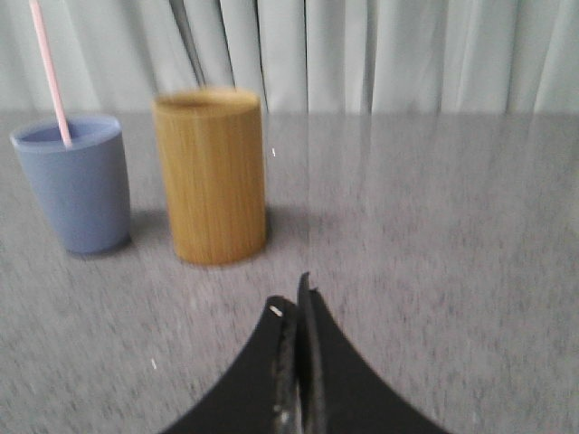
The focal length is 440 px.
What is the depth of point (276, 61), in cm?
74.2
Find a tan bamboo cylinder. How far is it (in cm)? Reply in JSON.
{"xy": [208, 127], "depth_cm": 30.3}
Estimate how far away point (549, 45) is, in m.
0.677
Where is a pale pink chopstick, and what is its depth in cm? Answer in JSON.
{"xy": [37, 14], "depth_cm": 35.5}
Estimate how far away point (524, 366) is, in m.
0.259
